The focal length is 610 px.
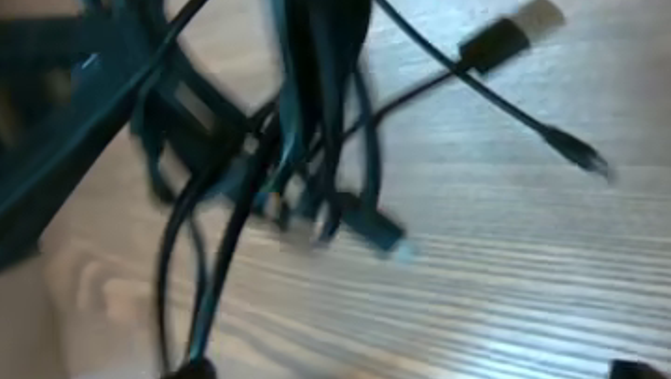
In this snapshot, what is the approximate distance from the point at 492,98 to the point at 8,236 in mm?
255

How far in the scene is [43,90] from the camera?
0.519 ft

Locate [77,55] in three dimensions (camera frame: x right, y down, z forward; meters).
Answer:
(-0.063, -0.034, 0.160)

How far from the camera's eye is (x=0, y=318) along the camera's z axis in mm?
945

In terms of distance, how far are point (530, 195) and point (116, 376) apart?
69.5 centimetres

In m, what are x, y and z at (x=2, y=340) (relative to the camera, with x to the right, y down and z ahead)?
(-0.469, 0.215, 0.945)

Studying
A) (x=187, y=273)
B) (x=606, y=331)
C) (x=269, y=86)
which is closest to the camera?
(x=606, y=331)

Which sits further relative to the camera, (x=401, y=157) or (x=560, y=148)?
(x=401, y=157)

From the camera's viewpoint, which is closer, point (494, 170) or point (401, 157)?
point (494, 170)

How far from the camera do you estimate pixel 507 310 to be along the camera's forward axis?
0.363 metres

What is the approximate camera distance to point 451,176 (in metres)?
0.376

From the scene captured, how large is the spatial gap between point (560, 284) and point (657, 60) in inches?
5.31

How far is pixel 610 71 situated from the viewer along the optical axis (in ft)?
0.945

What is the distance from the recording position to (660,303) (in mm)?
291

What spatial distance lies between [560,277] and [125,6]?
0.266 metres

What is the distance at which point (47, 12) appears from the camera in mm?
795

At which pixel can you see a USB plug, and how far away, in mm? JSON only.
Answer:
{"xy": [532, 21], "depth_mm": 315}

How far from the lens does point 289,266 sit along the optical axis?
1.709ft
